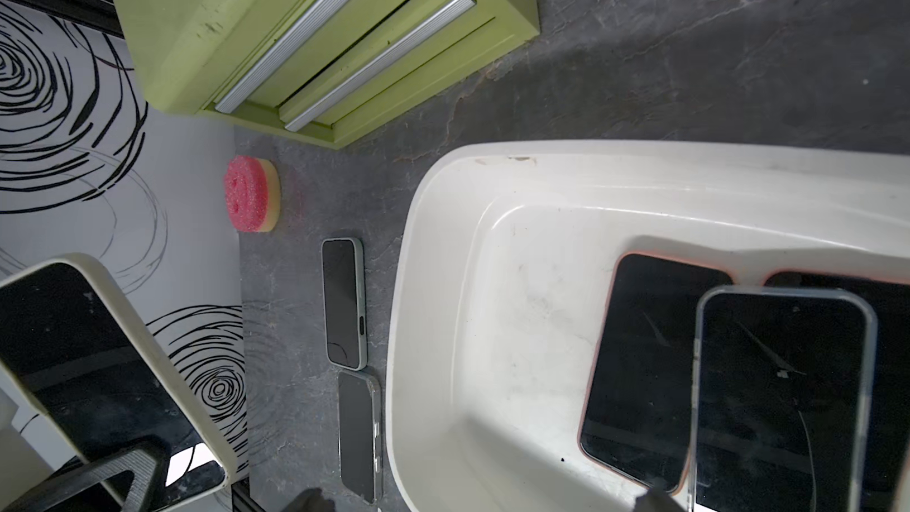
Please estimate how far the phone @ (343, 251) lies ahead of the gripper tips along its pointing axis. 14.2 inches
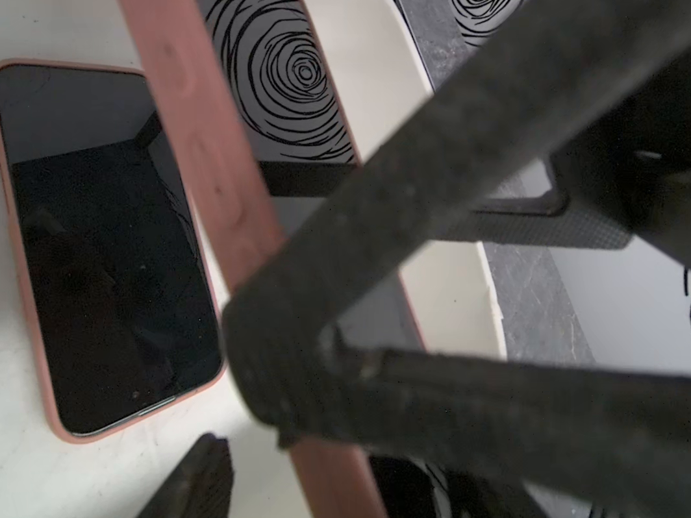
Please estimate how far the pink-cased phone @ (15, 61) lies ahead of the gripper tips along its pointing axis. 5.0 inches
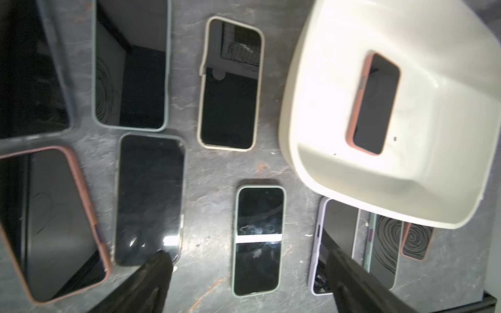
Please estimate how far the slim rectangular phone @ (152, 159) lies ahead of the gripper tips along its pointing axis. 4.8 inches
